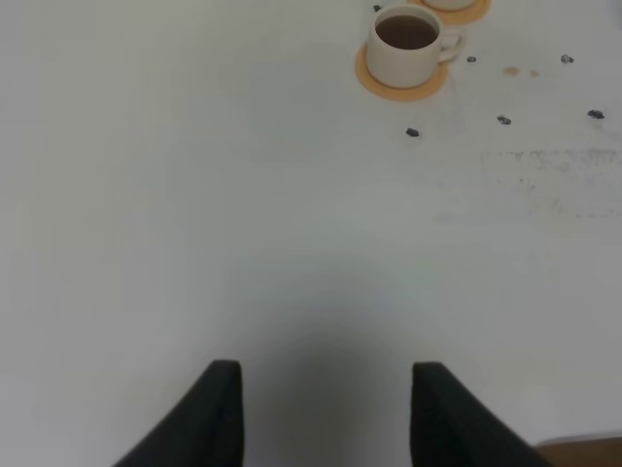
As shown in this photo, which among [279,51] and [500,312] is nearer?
[500,312]

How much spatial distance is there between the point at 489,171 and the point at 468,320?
12.3 centimetres

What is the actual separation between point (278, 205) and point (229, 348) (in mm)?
109

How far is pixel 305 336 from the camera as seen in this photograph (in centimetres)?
35.9

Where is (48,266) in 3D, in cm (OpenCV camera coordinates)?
(-17.1, 1.8, 37.9)

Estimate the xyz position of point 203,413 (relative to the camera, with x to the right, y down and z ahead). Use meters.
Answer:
(-0.018, 0.029, 0.096)

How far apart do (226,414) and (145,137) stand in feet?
1.215

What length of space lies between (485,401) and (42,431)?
24.7cm

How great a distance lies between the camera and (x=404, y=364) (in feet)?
1.151

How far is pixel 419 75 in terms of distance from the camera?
45.5 centimetres

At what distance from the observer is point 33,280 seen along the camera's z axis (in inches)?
14.69

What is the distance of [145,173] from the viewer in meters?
0.422

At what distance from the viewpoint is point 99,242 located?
39.0 centimetres

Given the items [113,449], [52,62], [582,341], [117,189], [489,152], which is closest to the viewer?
[113,449]

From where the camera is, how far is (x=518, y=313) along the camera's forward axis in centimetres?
37.0

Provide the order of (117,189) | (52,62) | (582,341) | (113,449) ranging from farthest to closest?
(52,62) > (117,189) > (582,341) > (113,449)

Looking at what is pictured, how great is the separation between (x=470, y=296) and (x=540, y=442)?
9.3 cm

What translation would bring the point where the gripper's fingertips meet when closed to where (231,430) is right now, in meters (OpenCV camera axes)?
(-0.019, 0.005, -0.016)

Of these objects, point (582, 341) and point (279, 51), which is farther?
point (279, 51)

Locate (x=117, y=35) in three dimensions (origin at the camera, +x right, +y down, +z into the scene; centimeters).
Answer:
(-16.7, -16.9, 49.9)

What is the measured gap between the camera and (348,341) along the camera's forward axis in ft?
1.174

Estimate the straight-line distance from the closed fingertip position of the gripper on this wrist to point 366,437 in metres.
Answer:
0.221

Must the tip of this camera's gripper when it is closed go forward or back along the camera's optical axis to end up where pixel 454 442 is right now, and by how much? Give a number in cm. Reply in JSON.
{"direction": "back", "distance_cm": 3.2}

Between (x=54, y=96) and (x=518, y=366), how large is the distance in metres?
0.386

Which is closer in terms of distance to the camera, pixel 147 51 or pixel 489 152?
pixel 489 152

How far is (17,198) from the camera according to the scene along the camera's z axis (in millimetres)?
406

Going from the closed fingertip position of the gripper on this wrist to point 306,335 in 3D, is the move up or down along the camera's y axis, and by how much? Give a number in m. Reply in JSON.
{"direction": "down", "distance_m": 0.030}
